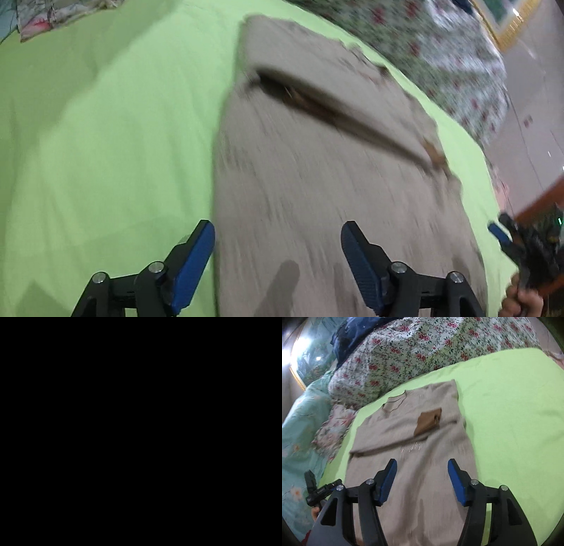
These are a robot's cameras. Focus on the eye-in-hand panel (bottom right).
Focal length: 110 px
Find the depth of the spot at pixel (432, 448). about 22.8 cm
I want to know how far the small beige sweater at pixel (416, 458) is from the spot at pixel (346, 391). about 69.0 cm
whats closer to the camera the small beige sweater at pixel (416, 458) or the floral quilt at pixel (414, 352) the small beige sweater
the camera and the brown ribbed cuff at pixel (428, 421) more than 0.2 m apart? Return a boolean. true
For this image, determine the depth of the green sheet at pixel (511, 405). about 17.2 cm
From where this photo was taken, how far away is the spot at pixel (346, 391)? about 56.8 cm
